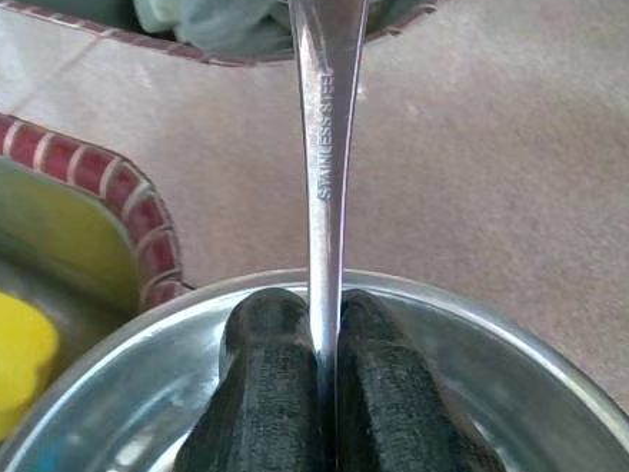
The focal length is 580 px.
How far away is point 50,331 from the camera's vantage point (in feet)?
1.01

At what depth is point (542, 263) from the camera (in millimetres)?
182

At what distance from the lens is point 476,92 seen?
0.23 metres

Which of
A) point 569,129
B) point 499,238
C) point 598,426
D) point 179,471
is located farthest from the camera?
point 569,129

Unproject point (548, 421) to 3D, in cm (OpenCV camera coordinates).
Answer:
(5.1, 4.1, 12.9)

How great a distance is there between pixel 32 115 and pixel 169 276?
4.68 inches

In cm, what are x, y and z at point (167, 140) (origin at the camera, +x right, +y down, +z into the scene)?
(-6.0, -3.8, 23.2)

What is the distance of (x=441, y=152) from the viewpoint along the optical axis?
0.704ft

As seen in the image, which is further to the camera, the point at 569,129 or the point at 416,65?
the point at 416,65

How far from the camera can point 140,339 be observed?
0.14m

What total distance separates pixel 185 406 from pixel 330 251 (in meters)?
0.07

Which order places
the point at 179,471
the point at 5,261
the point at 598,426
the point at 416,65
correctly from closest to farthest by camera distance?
the point at 179,471 → the point at 598,426 → the point at 416,65 → the point at 5,261

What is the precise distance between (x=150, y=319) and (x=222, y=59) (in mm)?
161

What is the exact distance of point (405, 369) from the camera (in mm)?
70

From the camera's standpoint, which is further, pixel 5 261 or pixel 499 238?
pixel 5 261

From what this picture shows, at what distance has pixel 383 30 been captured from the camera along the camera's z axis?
0.26 meters

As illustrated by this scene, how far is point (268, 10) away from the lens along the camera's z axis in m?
0.49

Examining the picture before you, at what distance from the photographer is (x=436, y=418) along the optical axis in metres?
0.06

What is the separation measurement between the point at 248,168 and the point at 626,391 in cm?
14.2

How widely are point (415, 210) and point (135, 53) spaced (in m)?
0.16

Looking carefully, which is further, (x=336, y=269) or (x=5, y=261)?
(x=5, y=261)

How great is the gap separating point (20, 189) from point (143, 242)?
95mm

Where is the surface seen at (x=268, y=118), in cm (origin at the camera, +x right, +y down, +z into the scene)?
(-1.9, -4.7, 23.5)
